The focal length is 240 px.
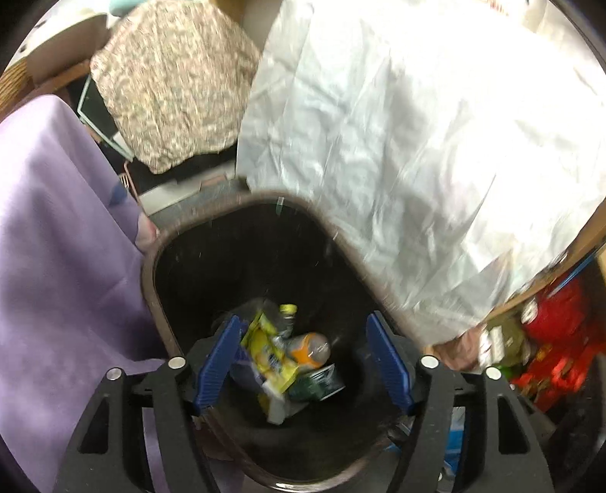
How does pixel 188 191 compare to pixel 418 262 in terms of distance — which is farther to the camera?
pixel 188 191

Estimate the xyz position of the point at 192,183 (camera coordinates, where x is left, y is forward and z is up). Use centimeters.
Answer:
(45.2, 86.9, 26.3)

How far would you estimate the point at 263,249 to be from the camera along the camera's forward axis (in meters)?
0.33

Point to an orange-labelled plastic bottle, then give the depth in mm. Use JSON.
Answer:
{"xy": [309, 349], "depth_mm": 341}

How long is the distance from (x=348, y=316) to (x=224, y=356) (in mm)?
221

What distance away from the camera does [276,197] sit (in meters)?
0.27

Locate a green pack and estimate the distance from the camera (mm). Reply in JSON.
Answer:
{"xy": [321, 383], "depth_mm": 317}

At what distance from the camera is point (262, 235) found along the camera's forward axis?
0.31 metres

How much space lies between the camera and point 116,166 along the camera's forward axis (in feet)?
1.91

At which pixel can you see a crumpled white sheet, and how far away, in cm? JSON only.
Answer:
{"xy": [418, 131], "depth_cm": 30.9}

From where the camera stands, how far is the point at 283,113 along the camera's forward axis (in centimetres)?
49.6

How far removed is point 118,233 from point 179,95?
55.7cm

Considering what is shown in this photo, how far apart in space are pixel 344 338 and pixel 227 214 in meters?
0.23

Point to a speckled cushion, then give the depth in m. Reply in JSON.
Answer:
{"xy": [169, 81], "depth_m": 0.431}

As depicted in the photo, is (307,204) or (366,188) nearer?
(307,204)

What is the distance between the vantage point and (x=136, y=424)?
0.05 m

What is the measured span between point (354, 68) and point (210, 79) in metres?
0.42

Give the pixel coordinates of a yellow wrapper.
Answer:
[268, 350]

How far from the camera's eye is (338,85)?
1.228 ft

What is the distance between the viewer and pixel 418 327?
1.553 ft

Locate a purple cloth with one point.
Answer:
(53, 247)

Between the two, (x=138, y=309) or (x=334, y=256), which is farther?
(x=334, y=256)

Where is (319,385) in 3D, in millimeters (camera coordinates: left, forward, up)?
(-25, 316, -212)
